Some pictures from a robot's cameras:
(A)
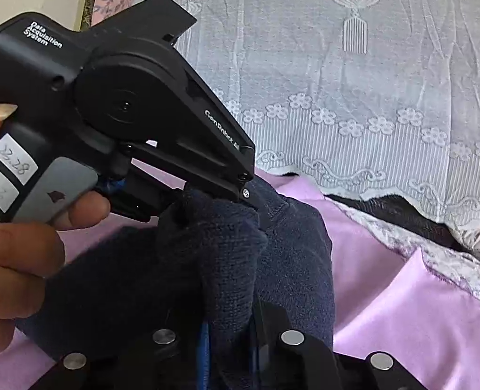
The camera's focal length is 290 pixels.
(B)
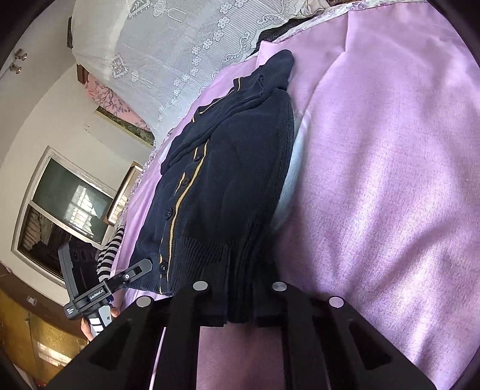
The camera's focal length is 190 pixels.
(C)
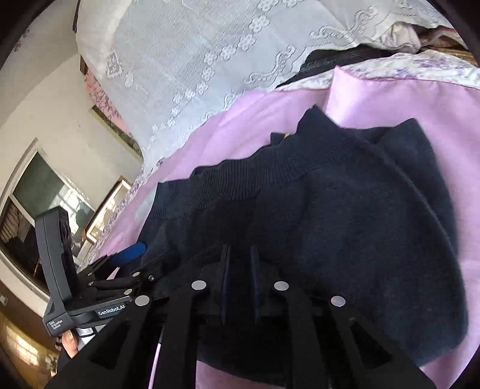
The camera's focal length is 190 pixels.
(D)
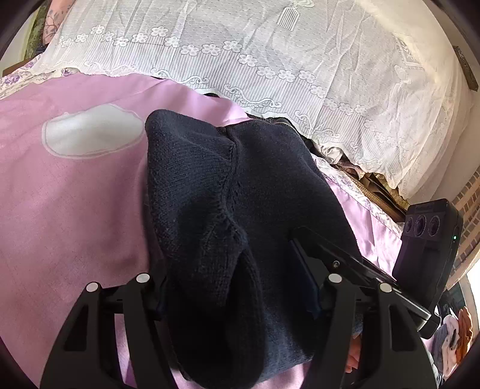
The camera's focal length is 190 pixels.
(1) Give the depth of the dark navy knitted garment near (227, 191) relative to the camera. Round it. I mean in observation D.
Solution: 5 inches
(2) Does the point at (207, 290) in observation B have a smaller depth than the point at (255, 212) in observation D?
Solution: yes
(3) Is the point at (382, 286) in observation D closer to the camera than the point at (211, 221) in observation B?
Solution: yes
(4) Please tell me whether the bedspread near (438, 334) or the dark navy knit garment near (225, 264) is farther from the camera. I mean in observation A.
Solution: the bedspread
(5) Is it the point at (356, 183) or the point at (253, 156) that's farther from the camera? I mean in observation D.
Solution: the point at (356, 183)
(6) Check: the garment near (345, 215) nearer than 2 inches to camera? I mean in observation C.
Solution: no
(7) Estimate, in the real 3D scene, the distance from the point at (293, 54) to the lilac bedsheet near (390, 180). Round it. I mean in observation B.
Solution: 13 inches
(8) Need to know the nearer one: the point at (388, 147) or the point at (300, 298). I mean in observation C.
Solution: the point at (300, 298)
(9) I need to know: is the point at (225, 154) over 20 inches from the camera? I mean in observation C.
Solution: no
